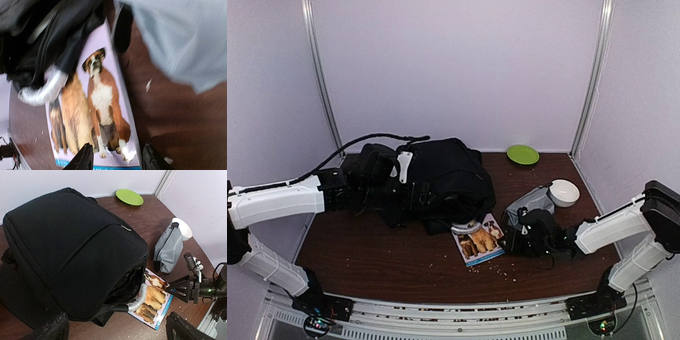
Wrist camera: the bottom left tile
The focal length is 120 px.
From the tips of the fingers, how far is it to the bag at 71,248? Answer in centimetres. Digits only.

18.3

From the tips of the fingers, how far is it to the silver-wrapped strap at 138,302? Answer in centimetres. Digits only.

20.7

